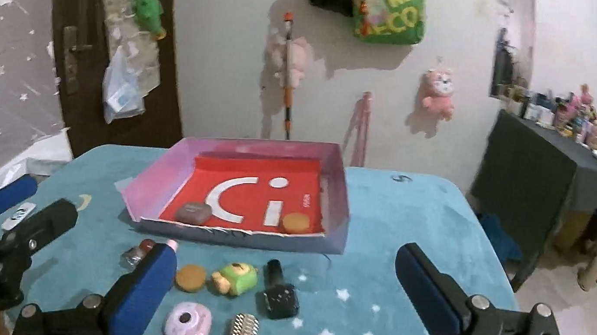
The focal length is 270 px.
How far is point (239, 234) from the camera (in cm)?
32.3
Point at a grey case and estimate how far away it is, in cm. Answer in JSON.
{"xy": [193, 211], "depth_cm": 37.6}
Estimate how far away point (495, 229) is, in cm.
103.2
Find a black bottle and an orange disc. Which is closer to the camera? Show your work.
Black bottle: pixel (279, 291), depth ~ 26.1 cm
Orange disc: pixel (296, 222), depth ~ 36.7 cm
Comparison: 26.1 < 36.7
Closer: black bottle
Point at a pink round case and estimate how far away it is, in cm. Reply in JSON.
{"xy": [188, 323], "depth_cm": 21.4}
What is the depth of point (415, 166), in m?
1.36
